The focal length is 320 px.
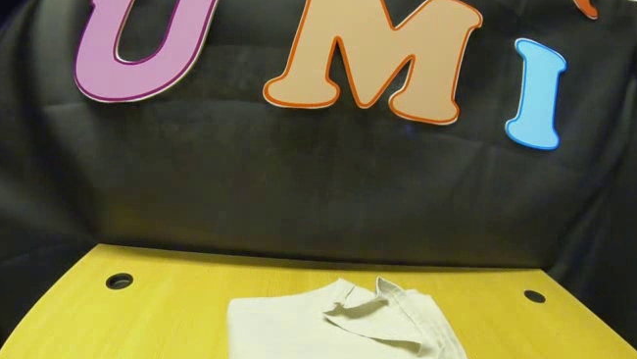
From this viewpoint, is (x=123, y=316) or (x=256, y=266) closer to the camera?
(x=123, y=316)

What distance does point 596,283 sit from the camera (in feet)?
1.676

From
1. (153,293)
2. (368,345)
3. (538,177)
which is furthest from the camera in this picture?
(538,177)

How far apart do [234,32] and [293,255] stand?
38.5 cm

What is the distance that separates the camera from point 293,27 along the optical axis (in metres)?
0.366

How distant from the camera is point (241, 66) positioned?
37.3cm

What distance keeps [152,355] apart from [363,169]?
385mm

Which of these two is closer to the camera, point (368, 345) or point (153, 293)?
point (368, 345)

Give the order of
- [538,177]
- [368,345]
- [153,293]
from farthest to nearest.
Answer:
[538,177] → [153,293] → [368,345]

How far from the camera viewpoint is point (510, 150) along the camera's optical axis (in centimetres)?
44.9

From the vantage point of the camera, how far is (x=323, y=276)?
0.469 m

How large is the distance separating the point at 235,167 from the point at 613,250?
2.730ft

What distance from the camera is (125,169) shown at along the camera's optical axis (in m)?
0.413

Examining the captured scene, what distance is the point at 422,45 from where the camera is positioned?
0.379 m

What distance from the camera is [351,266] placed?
0.510 m

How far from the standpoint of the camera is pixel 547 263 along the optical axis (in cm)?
54.0

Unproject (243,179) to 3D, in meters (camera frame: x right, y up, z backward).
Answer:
(-0.106, 0.004, -0.437)

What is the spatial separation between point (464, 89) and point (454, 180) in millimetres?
165

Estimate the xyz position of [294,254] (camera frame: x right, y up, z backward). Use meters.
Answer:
(-0.040, -0.133, -0.486)

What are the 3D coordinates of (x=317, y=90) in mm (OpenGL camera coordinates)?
(-6, 131, -394)

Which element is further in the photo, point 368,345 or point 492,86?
point 492,86

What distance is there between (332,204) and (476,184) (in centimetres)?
23.7

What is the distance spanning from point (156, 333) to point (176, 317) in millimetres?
41
